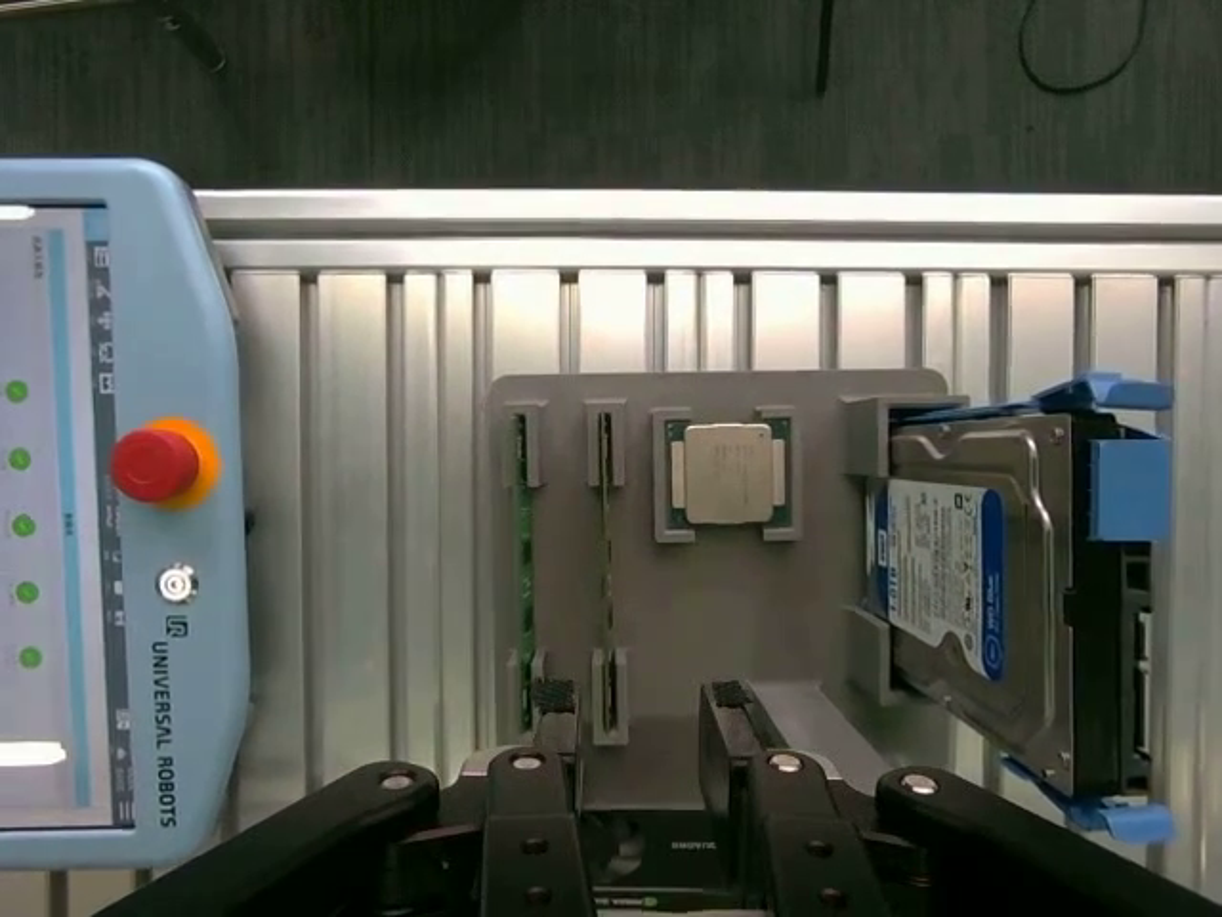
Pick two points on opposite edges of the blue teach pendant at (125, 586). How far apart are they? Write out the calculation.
Actual size ≈ 29.4 cm
Endpoints: (125, 159), (125, 868)
Size in pixels = 868 − 159 = 709 px
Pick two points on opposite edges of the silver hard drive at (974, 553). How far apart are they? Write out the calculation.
Actual size ≈ 9.8 cm
Endpoints: (974, 421), (974, 725)
Size in pixels = 725 − 421 = 304 px
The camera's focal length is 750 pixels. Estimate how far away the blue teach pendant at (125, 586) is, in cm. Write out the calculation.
Distance from the camera = focal length × actual size ÷ size in pixels = 750 × 29.4 ÷ 709 = 31.1 cm
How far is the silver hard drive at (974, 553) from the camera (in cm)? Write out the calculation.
Distance from the camera = focal length × actual size ÷ size in pixels = 750 × 9.8 ÷ 304 = 24.2 cm
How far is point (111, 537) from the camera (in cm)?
30.9
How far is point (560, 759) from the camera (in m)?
0.110
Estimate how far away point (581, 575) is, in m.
0.339
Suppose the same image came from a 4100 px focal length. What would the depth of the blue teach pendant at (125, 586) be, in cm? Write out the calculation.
Distance from the camera = focal length × actual size ÷ size in pixels = 4100 × 29.4 ÷ 709 = 170.0 cm
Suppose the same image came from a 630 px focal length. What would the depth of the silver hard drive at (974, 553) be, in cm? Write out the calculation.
Distance from the camera = focal length × actual size ÷ size in pixels = 630 × 9.8 ÷ 304 = 20.3 cm
